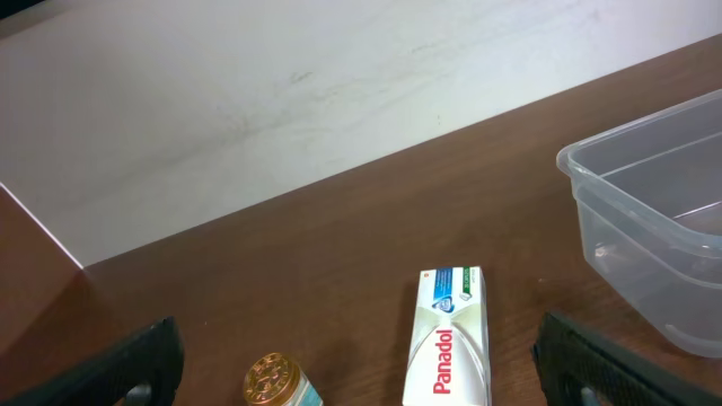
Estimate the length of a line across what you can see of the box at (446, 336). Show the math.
Physical size ≈ 5.1 cm
Edge pixels: (412, 336), (486, 336)
Size in pixels = 486 − 412 = 74 px
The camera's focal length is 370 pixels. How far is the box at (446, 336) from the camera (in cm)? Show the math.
Distance from the camera = focal length × physical size ÷ size in pixels = 370 × 5.1 ÷ 74 = 25.5 cm
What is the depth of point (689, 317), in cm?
20.3
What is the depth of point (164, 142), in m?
0.586
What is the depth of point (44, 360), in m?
0.458
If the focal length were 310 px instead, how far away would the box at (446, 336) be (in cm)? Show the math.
Distance from the camera = focal length × physical size ÷ size in pixels = 310 × 5.1 ÷ 74 = 21.4 cm
